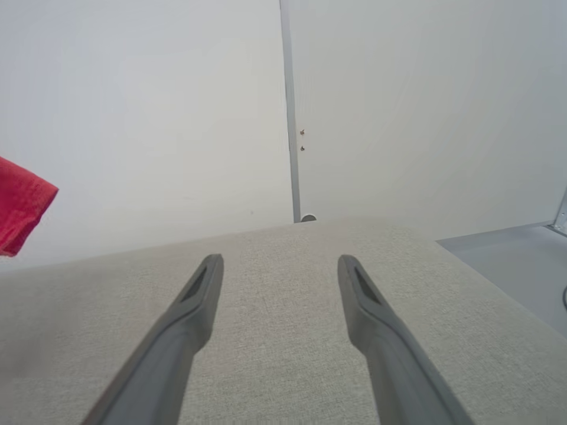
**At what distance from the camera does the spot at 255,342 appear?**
Somewhere near 27 cm.

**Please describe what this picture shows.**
A two-fingered gripper extends over a greyish, textured flat surface in front of white panels, with part of a red item visible at the left edge.

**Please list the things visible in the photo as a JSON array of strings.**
["gripper fingers", "grey textured surface", "white panels", "vertical grey strip", "red item"]

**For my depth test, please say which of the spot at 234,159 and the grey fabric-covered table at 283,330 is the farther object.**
That would be the spot at 234,159.

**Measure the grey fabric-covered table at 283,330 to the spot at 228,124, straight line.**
It comes to 45 cm.

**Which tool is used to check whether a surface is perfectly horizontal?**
A spirit level

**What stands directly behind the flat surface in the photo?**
A pale wall or panel

